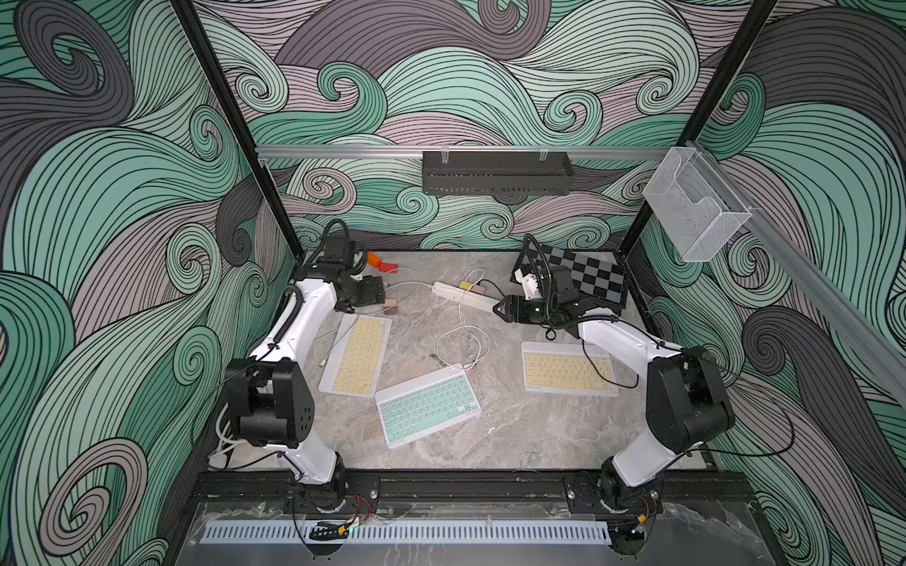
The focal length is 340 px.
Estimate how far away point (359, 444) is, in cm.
82.7
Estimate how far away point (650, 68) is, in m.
0.831
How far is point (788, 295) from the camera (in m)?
0.683
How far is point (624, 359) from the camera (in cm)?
55.8
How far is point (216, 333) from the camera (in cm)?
84.1
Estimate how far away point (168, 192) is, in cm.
70.7
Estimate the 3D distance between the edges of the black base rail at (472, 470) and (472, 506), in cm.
6.8
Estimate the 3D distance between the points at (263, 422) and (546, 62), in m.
0.932
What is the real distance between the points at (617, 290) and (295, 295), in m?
0.939
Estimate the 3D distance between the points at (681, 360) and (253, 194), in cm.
110.8
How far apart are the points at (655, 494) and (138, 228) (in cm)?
116.7
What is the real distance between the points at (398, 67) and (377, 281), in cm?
52.1
